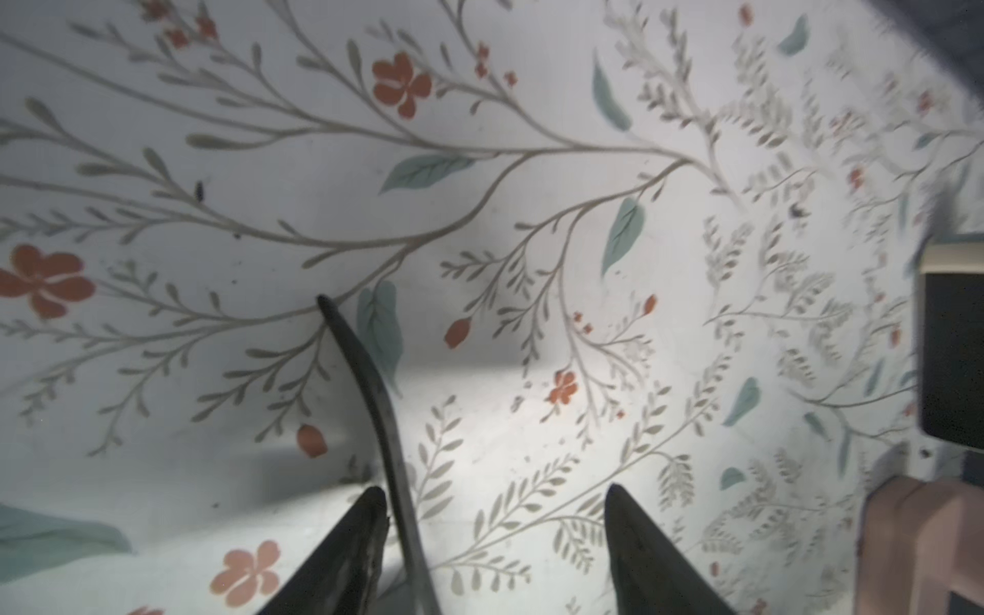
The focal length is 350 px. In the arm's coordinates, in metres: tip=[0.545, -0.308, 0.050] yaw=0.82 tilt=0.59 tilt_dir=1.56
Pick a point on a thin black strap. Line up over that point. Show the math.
Thin black strap: at (367, 383)
Spot straight below the gripper: (460, 461)
Gap right in the image ≈ -0.029 m
Gap up in the image ≈ 0.029 m
Image right, in the arm's axes = (cos(yaw), sin(yaw)) = (cos(0.82), sin(0.82)) = (0.682, 0.731)
Image up, in the arm's axes = (-sin(yaw), cos(yaw)) = (-0.731, 0.682)
Move = gap right · image right + gap up · image up = -0.029 · (0.682, 0.731) + 0.029 · (-0.731, 0.682) = (-0.041, -0.001) m
Goal = tip + move = (0.545, -0.308) + (-0.041, -0.001) = (0.504, -0.309) m
Length of the move = √((-0.041)² + (-0.001)²) = 0.041 m
Already lined up (within 0.02 m)? 0.041 ≥ 0.02, so no
